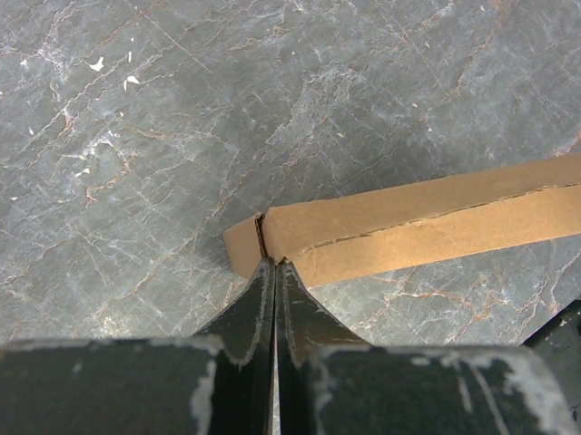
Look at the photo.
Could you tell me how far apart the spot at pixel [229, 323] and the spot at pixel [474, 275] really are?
They're about 29.1 centimetres apart.
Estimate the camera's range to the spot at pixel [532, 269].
It's roughly 33.9 centimetres from the lens.
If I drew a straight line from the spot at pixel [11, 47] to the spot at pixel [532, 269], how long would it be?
Roughly 43.4 centimetres in a straight line.
